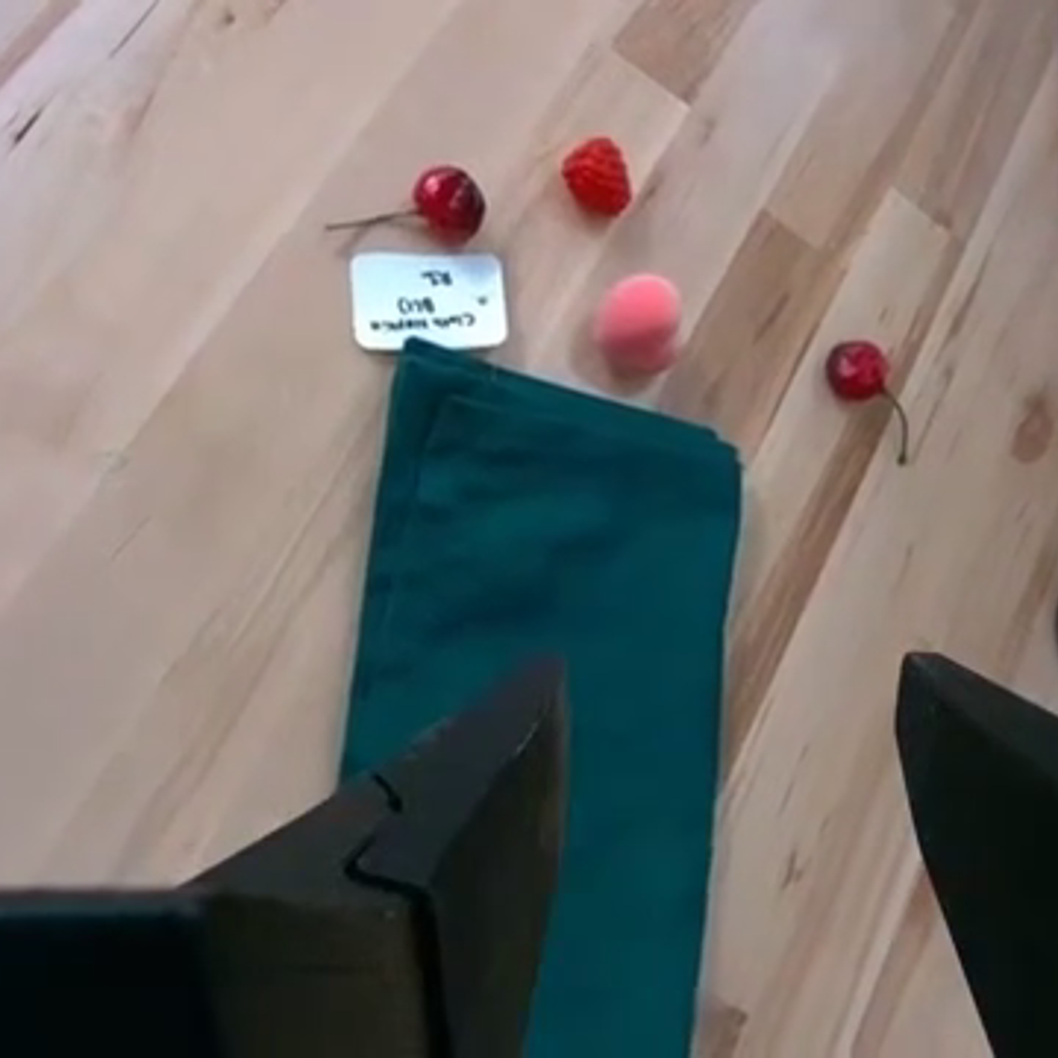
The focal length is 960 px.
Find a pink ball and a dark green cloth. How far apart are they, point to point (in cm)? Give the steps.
Pink ball: at (645, 318), depth: about 32.4 cm
Dark green cloth: at (553, 545), depth: about 31.8 cm
Gap in the image plane: about 8.3 cm
Depth gap = 32.4 - 31.8 = 0.6 cm
Straight-line distance = sqrt(gap in the image plane^2 + depth gap^2) = sqrt(8.3^2 + 0.6^2) = 8.3 cm
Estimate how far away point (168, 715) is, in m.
0.277
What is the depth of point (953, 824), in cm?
9.1
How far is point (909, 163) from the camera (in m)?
0.414
